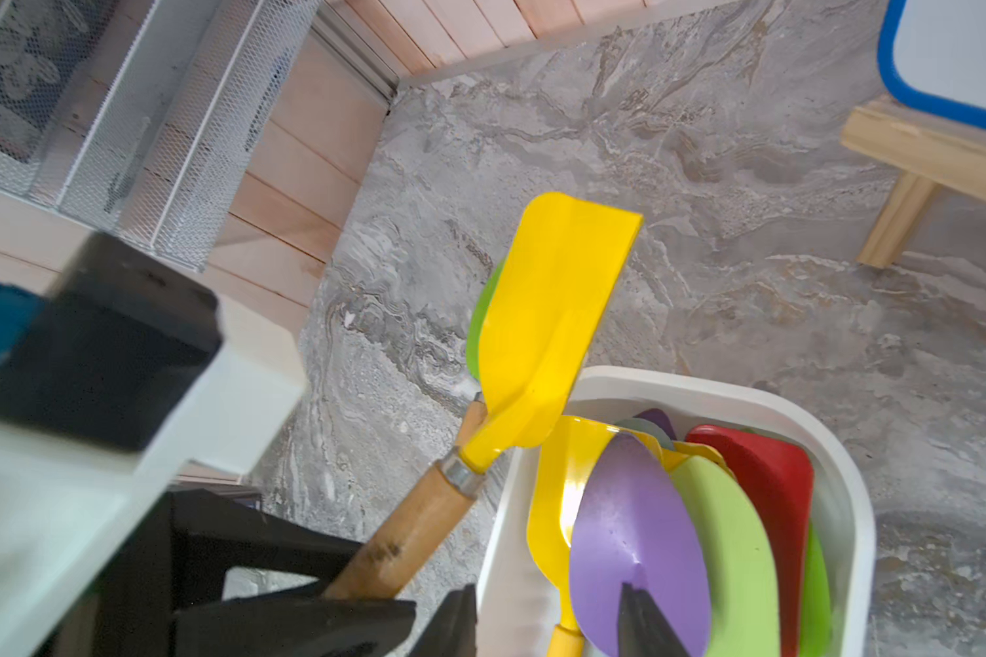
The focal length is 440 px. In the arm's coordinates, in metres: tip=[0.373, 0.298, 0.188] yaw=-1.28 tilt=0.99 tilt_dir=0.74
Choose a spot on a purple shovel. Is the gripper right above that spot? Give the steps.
Purple shovel: at (633, 540)
Going straight down, the gripper lands at: (705, 587)
Gap right in the image ≈ -0.021 m
Gap up in the image ≈ 0.017 m
Image right, in the arm's axes = (cos(yaw), sin(yaw)) = (cos(-1.28), sin(-1.28)) = (0.287, -0.958)
Image up, in the arm's axes = (-sin(yaw), cos(yaw)) = (0.958, 0.287)
Move = gap right × image right + gap up × image up = -0.021 × (0.287, -0.958) + 0.017 × (0.958, 0.287) = (0.010, 0.025) m
New position = tip + move = (0.373, 0.298) + (0.010, 0.025) = (0.383, 0.323) m
Length of the move = √(0.010² + 0.025²) = 0.027 m
Lined up (within 0.02 m)? 0.027 ≥ 0.02, so no
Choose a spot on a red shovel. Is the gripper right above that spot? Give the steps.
Red shovel: at (763, 492)
Going straight down, the gripper lands at: (705, 587)
Gap right in the image ≈ 0.024 m
Gap up in the image ≈ 0.038 m
Image right, in the arm's axes = (cos(yaw), sin(yaw)) = (cos(-1.28), sin(-1.28)) = (0.287, -0.958)
Image up, in the arm's axes = (-sin(yaw), cos(yaw)) = (0.958, 0.287)
Move = gap right × image right + gap up × image up = 0.024 × (0.287, -0.958) + 0.038 × (0.958, 0.287) = (0.043, -0.012) m
New position = tip + move = (0.373, 0.298) + (0.043, -0.012) = (0.416, 0.286) m
Length of the move = √(0.043² + (-0.012)²) = 0.045 m
Lined up (within 0.02 m)? 0.045 ≥ 0.02, so no
